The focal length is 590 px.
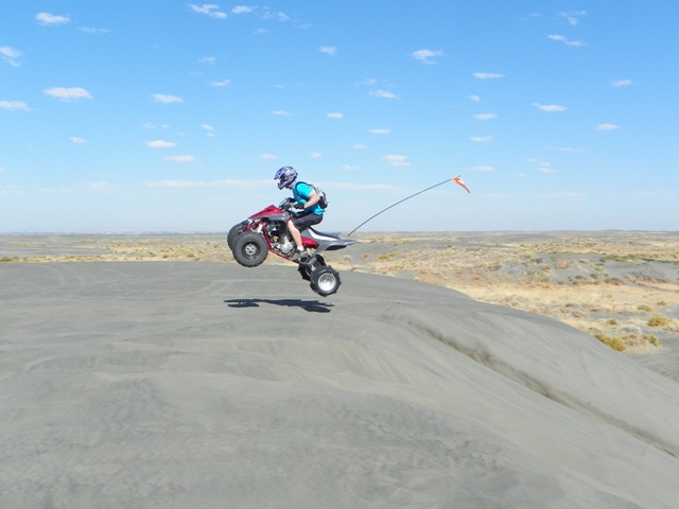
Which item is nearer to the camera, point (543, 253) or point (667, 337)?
point (667, 337)

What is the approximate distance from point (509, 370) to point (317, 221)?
448 cm

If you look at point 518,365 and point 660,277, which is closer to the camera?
point 518,365

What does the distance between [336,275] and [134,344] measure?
426cm

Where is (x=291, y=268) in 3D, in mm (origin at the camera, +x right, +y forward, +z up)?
(-2431, 29886, -720)

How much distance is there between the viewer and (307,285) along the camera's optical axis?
2219cm

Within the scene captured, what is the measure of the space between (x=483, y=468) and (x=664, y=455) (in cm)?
526

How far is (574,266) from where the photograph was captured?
47175 mm

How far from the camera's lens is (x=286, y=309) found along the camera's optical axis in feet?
40.4

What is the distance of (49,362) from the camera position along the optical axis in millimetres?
6969

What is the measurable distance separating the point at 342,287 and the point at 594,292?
2303 cm

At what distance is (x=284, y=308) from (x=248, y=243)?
7.80ft

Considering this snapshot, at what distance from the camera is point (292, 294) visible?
20.0m

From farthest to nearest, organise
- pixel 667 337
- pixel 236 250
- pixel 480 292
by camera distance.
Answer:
pixel 480 292, pixel 667 337, pixel 236 250

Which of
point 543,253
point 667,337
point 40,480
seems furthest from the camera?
point 543,253

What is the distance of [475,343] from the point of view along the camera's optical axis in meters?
11.6

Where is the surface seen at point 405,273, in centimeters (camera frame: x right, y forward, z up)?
(528, 4723, -148)

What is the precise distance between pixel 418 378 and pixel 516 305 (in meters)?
25.3

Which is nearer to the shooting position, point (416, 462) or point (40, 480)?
point (40, 480)

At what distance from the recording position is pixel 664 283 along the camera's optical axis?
144 ft

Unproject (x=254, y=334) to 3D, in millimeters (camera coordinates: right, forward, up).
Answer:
(-1332, 9272, -1248)

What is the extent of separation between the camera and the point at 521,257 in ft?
176

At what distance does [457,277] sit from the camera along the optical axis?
45642mm
